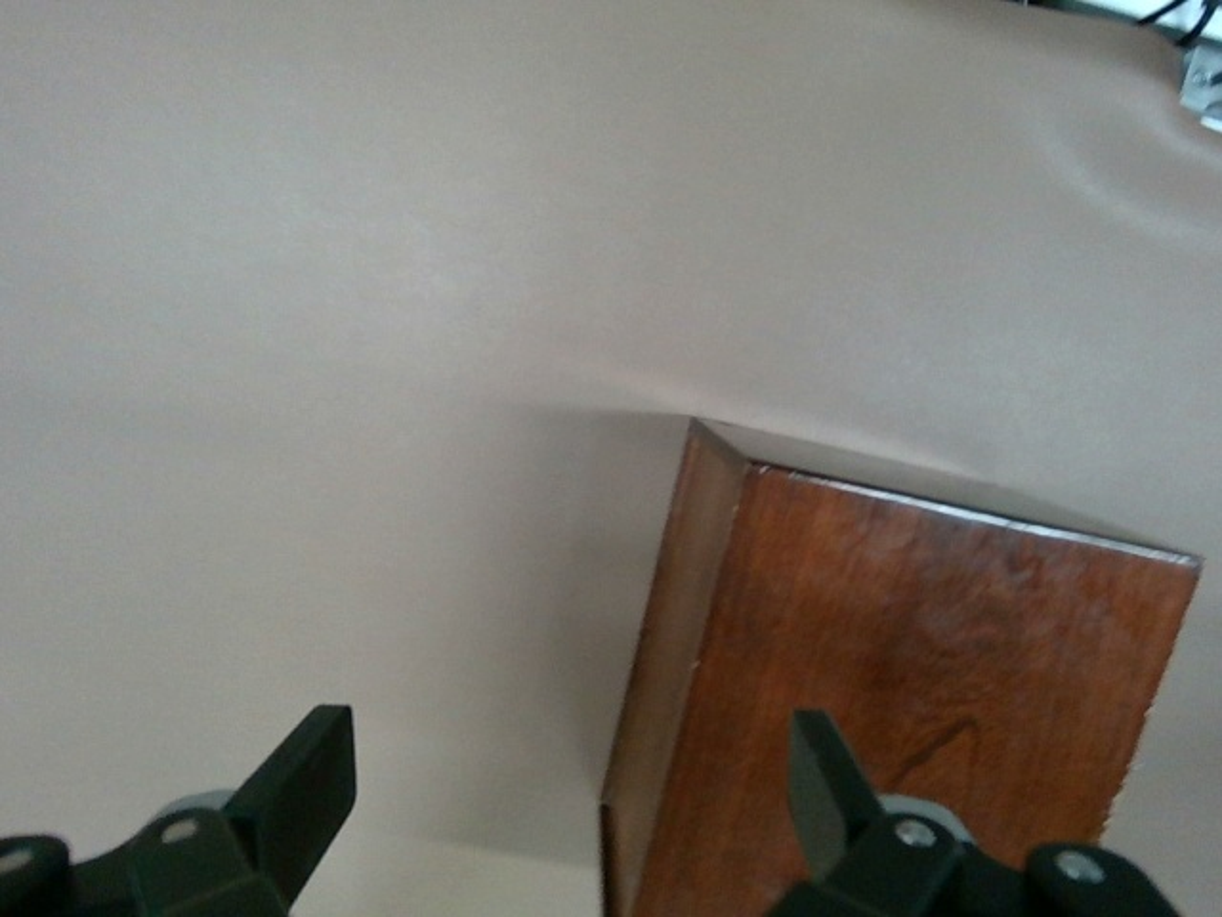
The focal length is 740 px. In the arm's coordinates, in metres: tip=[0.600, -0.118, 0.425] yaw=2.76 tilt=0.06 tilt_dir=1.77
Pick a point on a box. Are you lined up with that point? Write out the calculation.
Box: at (917, 709)
Where the gripper would land: (587, 472)
Gap right in the image ≈ 0.180 m
Gap up in the image ≈ -0.107 m
Image right, in the arm's axes = (cos(yaw), sin(yaw)) = (cos(2.76), sin(2.76)) = (-0.928, 0.372)
Image up, in the arm's axes = (-sin(yaw), cos(yaw)) = (-0.372, -0.928)
Move = gap right · image right + gap up · image up = 0.180 · (-0.928, 0.372) + (-0.107) · (-0.372, -0.928) = (-0.127, 0.166) m
Goal = tip + move = (0.600, -0.118) + (-0.127, 0.166) = (0.473, 0.048) m
Distance to move = √((-0.127)² + 0.166²) = 0.209 m
Lined up (within 0.02 m)? 0.209 ≥ 0.02, so no
